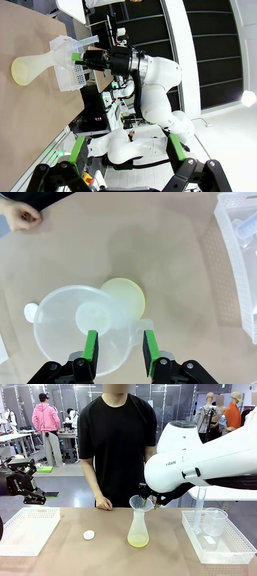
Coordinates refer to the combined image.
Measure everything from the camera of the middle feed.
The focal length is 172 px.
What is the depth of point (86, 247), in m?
0.377
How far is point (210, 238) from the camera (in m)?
0.308
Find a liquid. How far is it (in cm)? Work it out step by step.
Position in the image: (131, 295)
Edge pixels: (110, 279), (144, 309)
Apparent size = sqrt((144 - 110)^2 + (309 - 279)^2) = 45 px
Physical size ≈ 9.1 cm
Distance from the camera = focal length * physical size / apparent size = 172 * 9.1 / 45 = 34.8 cm
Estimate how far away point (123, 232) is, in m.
0.353
